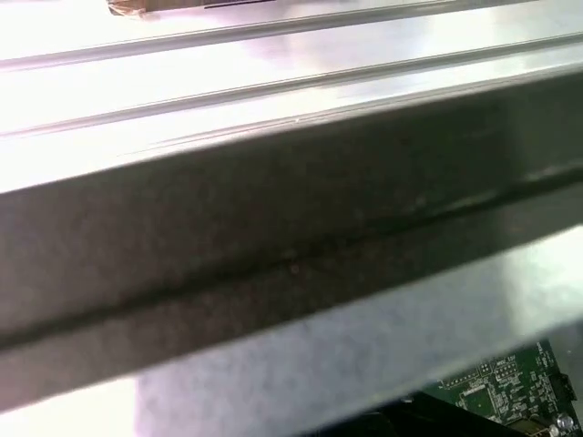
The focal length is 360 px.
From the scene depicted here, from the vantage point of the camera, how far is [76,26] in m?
0.196

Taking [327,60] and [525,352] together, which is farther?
[327,60]

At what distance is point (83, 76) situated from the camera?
0.634 ft

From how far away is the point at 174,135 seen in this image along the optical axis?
0.197 metres

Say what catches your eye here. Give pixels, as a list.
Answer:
- case wall (274, 228)

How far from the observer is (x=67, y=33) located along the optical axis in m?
0.195

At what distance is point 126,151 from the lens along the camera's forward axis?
0.191m

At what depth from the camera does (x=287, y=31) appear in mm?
219

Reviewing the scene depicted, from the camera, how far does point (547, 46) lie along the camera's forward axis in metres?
0.249

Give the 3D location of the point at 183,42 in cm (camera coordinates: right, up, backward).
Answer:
(-6.1, 10.4, -20.7)

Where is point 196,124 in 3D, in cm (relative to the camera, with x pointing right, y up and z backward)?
(-5.2, 5.4, -20.0)

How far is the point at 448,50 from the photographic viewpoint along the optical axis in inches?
9.31

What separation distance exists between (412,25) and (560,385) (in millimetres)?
228

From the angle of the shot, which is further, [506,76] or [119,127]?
[506,76]

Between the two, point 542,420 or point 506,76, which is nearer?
point 542,420

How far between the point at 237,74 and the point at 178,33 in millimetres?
41

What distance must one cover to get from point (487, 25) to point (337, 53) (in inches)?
4.44

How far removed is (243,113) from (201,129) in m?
0.026
